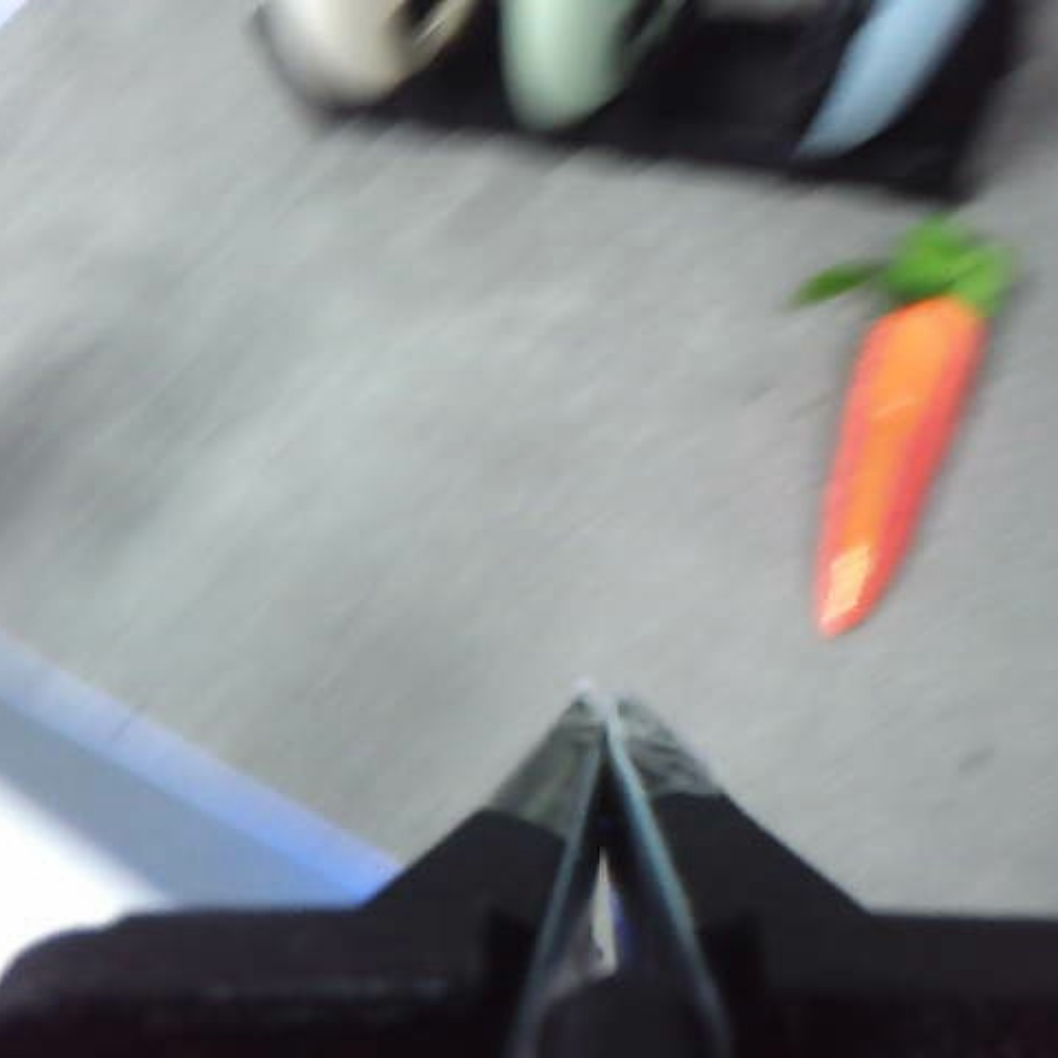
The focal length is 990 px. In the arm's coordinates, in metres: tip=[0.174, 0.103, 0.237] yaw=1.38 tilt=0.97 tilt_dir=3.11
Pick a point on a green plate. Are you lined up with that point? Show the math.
Green plate: at (569, 54)
Going straight down, the gripper lands at: (750, 990)
Offset right in the picture ≈ -0.049 m
Offset up in the picture ≈ 0.389 m
Picture right, in the arm's axes = (cos(yaw), sin(yaw)) = (cos(1.38), sin(1.38)) = (0.190, 0.982)
Picture up, in the arm's axes = (-sin(yaw), cos(yaw)) = (-0.982, 0.190)
Move = offset right × picture right + offset up × picture up = -0.049 × (0.190, 0.982) + 0.389 × (-0.982, 0.190) = (-0.391, 0.026) m
Target = tip + move = (0.174, 0.103) + (-0.391, 0.026) = (-0.217, 0.129) m
Length of the move = √((-0.391)² + 0.026²) = 0.392 m
Lined up (within 0.02 m)? 0.392 ≥ 0.02, so no
